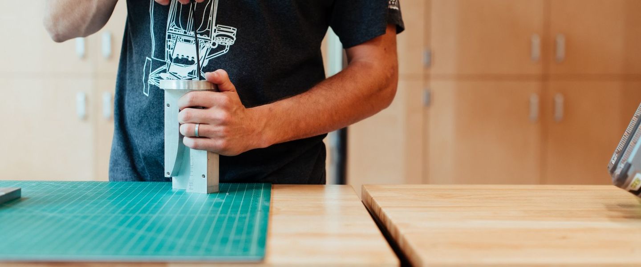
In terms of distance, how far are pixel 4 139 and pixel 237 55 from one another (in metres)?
1.90

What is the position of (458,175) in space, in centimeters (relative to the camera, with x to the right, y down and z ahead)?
(68, 21, 248)

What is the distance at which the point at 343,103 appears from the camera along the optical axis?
1064 mm

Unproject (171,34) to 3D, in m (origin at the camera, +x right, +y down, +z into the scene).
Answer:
(-0.30, -0.20, 1.02)

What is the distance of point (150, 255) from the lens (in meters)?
0.50

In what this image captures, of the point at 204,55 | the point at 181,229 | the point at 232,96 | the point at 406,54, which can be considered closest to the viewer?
the point at 181,229

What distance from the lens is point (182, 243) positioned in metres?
0.55

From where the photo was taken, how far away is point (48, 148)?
2.38 m

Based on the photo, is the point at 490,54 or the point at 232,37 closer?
the point at 232,37

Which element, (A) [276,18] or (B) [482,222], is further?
(A) [276,18]

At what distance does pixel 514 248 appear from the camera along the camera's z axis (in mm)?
545

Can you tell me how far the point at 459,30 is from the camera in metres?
2.44

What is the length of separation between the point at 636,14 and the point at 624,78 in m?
0.31

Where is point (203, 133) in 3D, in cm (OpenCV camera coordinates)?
(-19, 0, 82)

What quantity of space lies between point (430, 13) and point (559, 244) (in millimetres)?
2010

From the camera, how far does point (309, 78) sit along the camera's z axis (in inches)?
44.4

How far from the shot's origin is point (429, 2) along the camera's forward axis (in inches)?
95.4

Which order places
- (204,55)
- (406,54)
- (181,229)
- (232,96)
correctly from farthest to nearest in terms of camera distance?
(406,54), (204,55), (232,96), (181,229)

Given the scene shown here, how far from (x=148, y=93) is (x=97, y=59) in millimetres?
1524

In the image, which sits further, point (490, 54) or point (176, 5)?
point (490, 54)

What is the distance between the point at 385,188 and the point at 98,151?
189 cm

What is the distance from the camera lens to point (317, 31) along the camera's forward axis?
44.9 inches

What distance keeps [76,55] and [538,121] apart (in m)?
2.25
